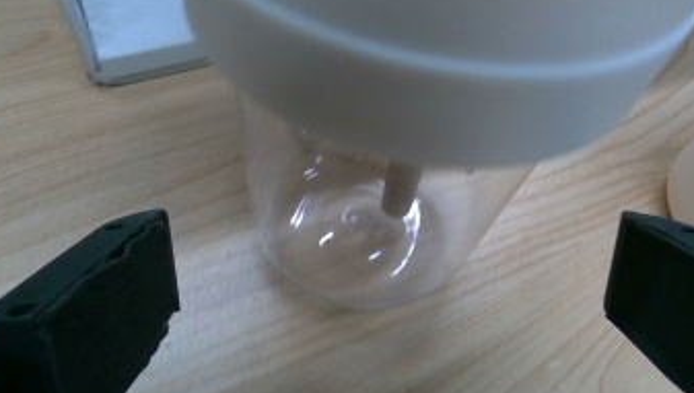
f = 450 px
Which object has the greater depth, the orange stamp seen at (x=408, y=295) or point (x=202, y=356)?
I can't find the orange stamp in this picture.
